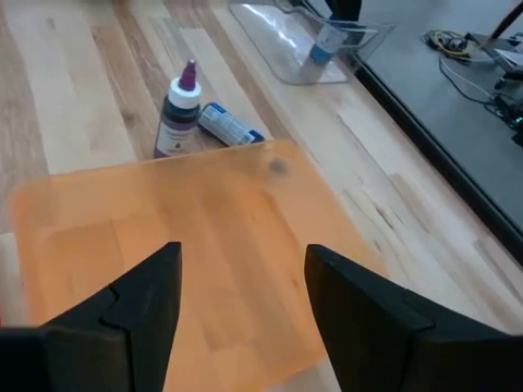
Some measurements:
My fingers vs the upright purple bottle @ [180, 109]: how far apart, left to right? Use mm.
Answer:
38 millimeters left.
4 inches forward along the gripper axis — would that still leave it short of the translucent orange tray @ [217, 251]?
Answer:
Yep.
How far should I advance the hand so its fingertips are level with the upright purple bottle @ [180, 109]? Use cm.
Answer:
22.5 centimeters.
